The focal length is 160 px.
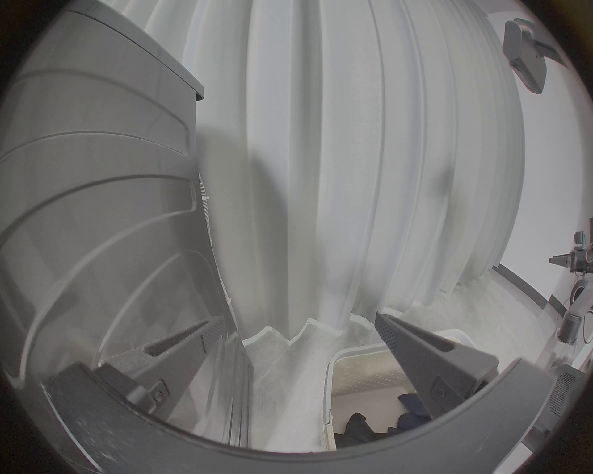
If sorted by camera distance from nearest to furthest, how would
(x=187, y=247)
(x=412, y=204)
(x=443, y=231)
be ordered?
(x=187, y=247) → (x=412, y=204) → (x=443, y=231)

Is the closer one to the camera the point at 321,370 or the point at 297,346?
the point at 321,370

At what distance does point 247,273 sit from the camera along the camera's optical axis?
514 mm

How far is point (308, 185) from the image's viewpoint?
16.93 inches

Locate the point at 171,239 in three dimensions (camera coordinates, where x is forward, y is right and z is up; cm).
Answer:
(16.3, -14.7, -0.3)

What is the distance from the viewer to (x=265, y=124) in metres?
0.350

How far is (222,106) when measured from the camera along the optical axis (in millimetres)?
304

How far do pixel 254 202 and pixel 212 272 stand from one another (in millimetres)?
243

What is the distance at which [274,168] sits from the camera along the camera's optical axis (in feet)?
1.243

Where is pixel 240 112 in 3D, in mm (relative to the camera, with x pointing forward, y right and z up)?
(345, -144, 326)

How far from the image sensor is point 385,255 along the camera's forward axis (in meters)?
0.550

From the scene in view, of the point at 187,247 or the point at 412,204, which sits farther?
the point at 412,204

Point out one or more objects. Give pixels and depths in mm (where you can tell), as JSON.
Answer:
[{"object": "machine", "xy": [92, 216]}, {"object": "basket", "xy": [358, 370], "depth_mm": 300}, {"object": "clothes", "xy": [356, 428]}]

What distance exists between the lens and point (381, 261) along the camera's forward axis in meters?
0.567

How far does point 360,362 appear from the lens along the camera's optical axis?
285mm

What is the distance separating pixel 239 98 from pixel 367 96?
33.6 cm

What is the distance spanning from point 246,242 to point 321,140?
0.381m

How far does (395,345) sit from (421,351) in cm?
2.2
